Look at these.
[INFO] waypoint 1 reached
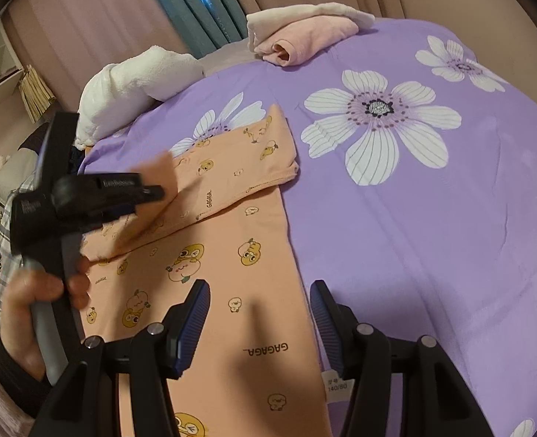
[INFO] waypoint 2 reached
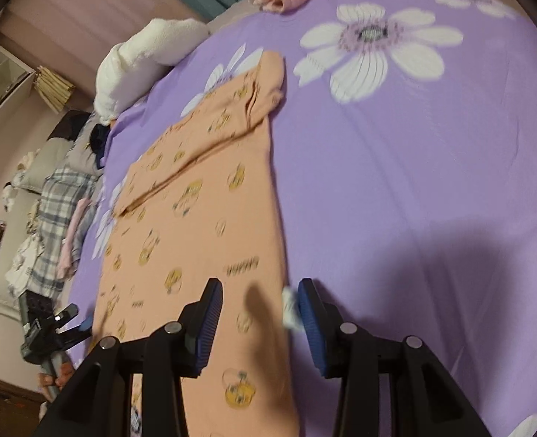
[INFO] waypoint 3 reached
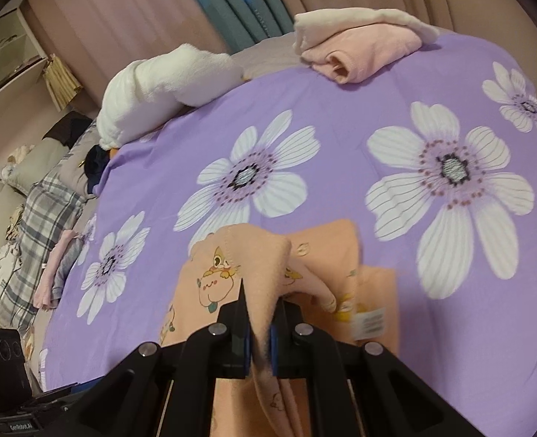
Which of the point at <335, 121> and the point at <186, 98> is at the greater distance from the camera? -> The point at <186, 98>
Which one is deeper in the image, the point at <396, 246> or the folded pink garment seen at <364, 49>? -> The folded pink garment seen at <364, 49>
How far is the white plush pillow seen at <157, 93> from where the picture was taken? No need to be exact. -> 40 centimeters
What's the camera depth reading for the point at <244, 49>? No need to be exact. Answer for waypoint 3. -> 92 centimeters
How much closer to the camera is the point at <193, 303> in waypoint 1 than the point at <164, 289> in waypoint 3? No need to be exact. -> 18 centimeters
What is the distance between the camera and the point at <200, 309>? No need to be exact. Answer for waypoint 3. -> 15 centimeters
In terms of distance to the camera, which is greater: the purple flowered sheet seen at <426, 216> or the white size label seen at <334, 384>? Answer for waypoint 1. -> The purple flowered sheet
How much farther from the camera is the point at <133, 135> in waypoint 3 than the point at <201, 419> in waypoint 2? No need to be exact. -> 40 centimeters
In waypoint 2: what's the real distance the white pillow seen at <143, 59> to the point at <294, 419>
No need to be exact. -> 70 centimeters
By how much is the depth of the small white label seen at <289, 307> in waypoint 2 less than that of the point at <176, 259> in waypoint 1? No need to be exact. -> 10 centimeters
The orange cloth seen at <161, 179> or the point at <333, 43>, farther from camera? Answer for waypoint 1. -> The point at <333, 43>
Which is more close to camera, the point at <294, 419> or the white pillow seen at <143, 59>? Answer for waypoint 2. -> The point at <294, 419>
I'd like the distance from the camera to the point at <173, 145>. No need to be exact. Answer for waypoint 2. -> 35 centimeters
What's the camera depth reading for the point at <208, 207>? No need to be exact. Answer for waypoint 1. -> 25 centimeters
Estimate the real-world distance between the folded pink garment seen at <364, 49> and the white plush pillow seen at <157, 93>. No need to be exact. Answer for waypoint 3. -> 42 centimeters
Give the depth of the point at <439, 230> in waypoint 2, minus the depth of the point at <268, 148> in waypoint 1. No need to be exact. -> -15 centimeters
